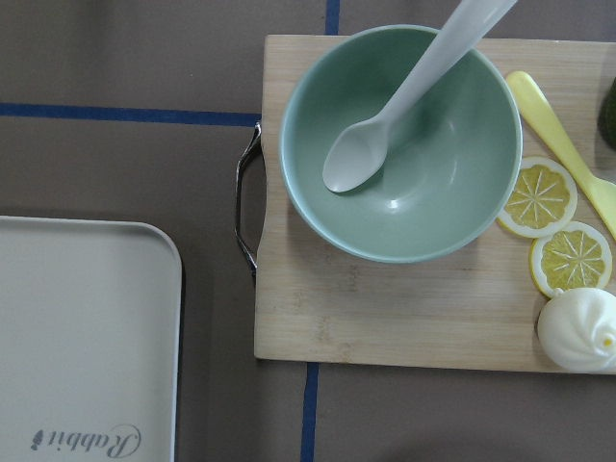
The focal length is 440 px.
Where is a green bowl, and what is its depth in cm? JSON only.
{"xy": [444, 183], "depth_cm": 29.4}
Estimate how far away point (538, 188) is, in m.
0.323
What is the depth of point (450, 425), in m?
0.331
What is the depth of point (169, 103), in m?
0.342
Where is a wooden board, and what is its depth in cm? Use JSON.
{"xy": [460, 310], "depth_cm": 32.4}
